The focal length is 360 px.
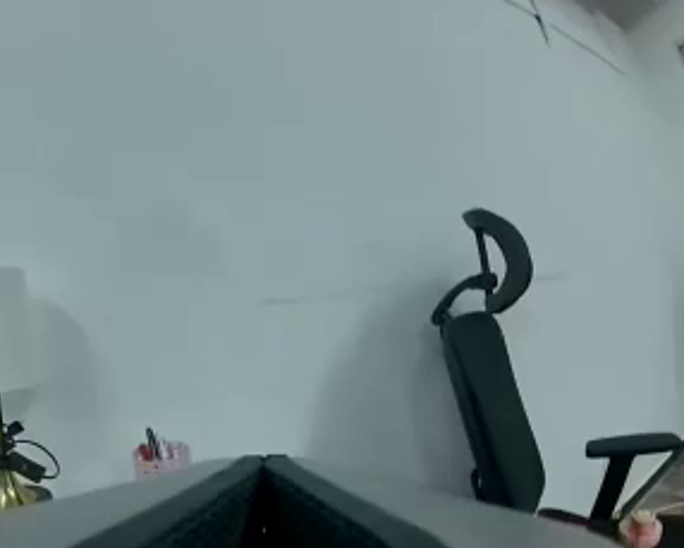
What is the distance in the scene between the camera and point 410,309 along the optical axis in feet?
2.653

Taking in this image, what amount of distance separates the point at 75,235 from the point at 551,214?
1295 mm

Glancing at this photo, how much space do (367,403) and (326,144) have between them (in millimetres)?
555

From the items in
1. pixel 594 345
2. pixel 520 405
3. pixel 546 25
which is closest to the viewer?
pixel 520 405

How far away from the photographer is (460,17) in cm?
108.8

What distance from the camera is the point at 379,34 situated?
0.899m

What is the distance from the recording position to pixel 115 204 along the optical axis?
1.817 ft

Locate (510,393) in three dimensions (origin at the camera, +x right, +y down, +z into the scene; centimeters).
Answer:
(40.4, 27.8, 82.5)

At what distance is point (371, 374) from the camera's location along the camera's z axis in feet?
2.440

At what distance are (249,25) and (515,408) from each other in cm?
108.5

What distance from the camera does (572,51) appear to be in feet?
4.824

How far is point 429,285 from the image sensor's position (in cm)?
84.4

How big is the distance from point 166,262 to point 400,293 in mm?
492

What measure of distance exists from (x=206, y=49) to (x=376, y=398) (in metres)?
0.832

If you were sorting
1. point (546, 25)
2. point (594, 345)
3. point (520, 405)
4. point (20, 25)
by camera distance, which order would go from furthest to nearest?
point (546, 25)
point (594, 345)
point (520, 405)
point (20, 25)

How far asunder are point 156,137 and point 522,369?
3.483 feet

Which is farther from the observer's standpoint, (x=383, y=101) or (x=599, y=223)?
(x=599, y=223)

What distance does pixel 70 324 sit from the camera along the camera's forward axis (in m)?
0.494

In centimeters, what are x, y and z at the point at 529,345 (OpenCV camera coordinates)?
(53.4, 19.9, 99.4)

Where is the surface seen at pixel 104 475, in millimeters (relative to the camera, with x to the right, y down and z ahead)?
(-391, 350, 482)

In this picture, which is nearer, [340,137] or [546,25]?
[340,137]

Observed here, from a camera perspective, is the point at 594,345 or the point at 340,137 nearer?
the point at 340,137

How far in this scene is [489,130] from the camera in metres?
1.037
